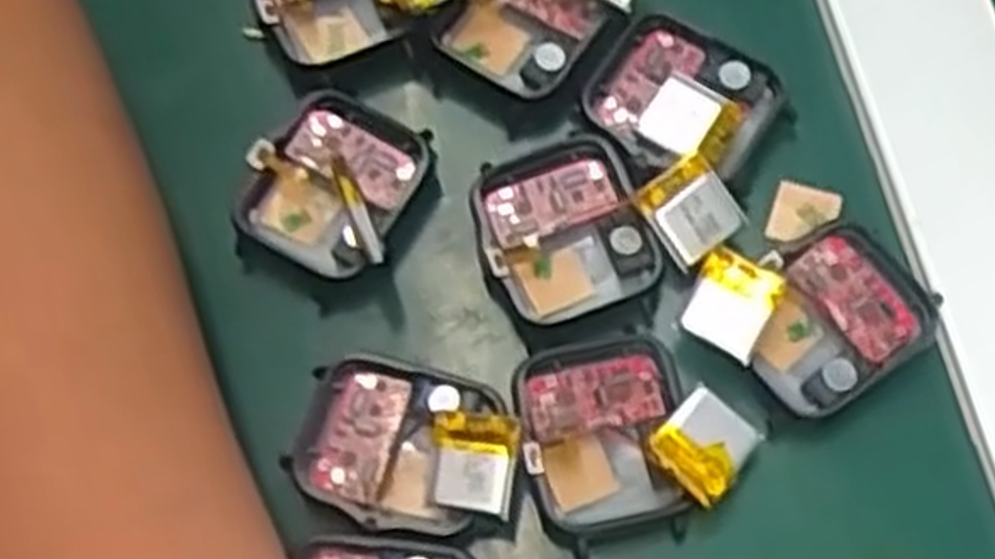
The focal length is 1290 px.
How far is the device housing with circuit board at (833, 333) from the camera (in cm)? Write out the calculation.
Opposite edges: (757, 377), (907, 270)
Physical size ≈ 4.2 cm
Size in the image = √((907 − 757)² + (377 − 270)²) = 184 px
Depth = focal length × physical size ÷ size in the image = 1290 × 4.2 ÷ 184 = 29.4 cm
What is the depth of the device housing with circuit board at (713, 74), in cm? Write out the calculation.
Opposite edges: (607, 57), (752, 157)
Physical size ≈ 4.2 cm
Size in the image = √((752 − 607)² + (157 − 57)²) = 176 px
Depth = focal length × physical size ÷ size in the image = 1290 × 4.2 ÷ 176 = 30.8 cm
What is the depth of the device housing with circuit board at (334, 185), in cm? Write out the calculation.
Opposite edges: (367, 105), (287, 261)
Physical size ≈ 4.2 cm
Size in the image = √((367 − 287)² + (261 − 105)²) = 175 px
Depth = focal length × physical size ÷ size in the image = 1290 × 4.2 ÷ 175 = 31.0 cm
